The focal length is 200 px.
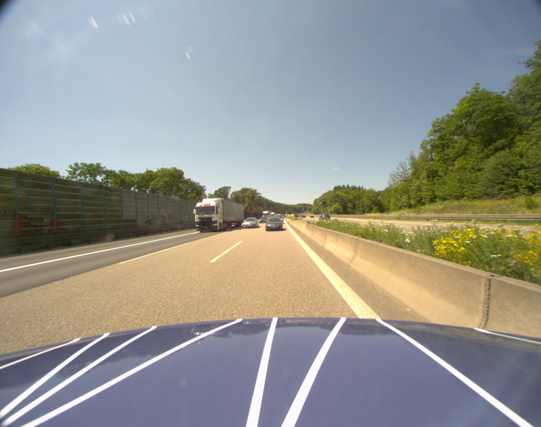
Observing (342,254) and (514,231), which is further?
(514,231)

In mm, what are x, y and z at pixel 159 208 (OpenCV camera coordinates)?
(-14519, -545, 26873)

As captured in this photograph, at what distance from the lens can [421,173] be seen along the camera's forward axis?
48.2 meters

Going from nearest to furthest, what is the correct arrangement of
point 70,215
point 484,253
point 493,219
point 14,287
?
point 484,253 → point 14,287 → point 70,215 → point 493,219

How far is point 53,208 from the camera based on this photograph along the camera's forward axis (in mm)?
14457

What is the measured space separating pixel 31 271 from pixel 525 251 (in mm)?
13113

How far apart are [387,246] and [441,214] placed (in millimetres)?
29837

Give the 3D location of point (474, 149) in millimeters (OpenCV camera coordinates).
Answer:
(32596, -10161, 31637)

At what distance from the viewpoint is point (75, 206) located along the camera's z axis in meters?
16.0

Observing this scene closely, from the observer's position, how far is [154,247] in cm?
1274

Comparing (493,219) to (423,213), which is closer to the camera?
(493,219)

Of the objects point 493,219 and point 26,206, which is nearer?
point 26,206

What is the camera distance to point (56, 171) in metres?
51.1

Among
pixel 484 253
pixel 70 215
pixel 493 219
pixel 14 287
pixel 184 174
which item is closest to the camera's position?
pixel 484 253

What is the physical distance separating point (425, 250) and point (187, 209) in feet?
116

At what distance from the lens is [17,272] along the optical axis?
7716 millimetres

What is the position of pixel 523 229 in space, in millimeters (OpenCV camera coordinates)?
(18209, 1162, 13994)

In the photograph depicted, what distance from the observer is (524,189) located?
21.8m

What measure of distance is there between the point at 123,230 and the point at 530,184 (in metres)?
42.9

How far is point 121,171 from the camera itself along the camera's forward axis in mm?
62878

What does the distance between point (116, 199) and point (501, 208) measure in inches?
1563

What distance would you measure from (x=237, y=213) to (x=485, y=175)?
115 feet

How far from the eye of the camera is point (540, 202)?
18939 mm
